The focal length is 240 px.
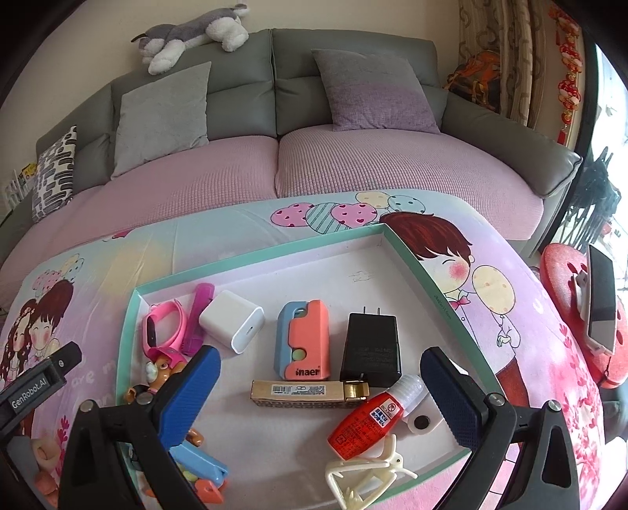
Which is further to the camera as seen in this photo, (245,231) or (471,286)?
(245,231)

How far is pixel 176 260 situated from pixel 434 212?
0.364 metres

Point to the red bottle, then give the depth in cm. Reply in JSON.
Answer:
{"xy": [367, 422], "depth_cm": 13.1}

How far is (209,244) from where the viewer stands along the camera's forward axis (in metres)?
0.290

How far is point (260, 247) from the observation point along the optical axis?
281 mm

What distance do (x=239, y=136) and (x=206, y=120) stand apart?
0.146 meters

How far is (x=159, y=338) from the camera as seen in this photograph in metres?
0.197

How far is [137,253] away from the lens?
0.943 ft

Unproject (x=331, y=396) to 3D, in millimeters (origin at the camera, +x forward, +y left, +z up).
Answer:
(147, -9, -79)

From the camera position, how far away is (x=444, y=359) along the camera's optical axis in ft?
0.290

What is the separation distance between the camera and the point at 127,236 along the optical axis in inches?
12.66

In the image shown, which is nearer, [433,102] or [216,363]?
[216,363]

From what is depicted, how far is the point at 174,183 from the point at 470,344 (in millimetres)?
606

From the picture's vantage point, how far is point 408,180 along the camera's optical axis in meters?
0.438

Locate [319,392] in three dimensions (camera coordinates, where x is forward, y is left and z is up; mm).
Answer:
(149, -1, -77)

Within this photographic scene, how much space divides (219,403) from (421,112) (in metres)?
0.954

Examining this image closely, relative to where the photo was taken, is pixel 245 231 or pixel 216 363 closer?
pixel 216 363

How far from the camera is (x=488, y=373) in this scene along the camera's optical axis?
141mm
